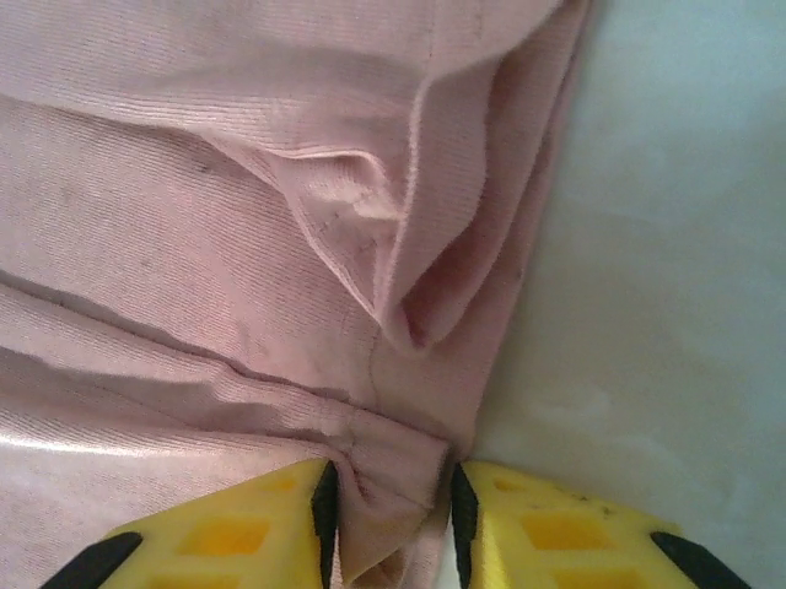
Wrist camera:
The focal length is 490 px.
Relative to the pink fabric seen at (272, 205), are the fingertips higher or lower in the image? Lower.
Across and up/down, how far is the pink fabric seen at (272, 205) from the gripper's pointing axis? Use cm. 2.3 cm to the left, then 5.0 cm up.
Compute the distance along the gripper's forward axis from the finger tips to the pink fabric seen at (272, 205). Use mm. 18 mm.
